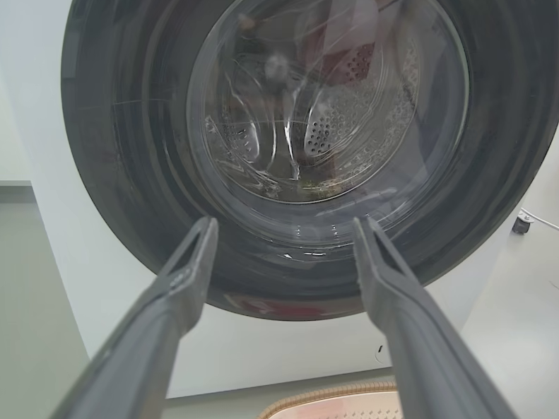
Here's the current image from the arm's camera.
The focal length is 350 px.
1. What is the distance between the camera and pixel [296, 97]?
14.7 inches
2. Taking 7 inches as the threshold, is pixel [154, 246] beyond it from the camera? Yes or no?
yes
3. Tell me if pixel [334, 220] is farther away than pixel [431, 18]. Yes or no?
yes
